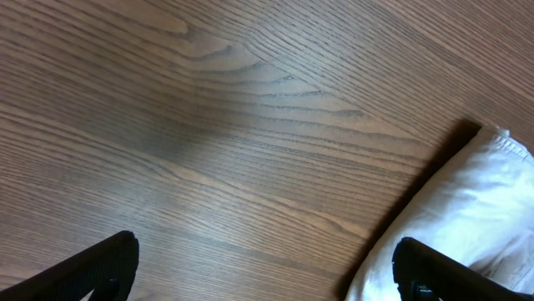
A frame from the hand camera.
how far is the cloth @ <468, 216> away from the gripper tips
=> 30.6 centimeters
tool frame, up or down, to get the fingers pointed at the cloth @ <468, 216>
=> down
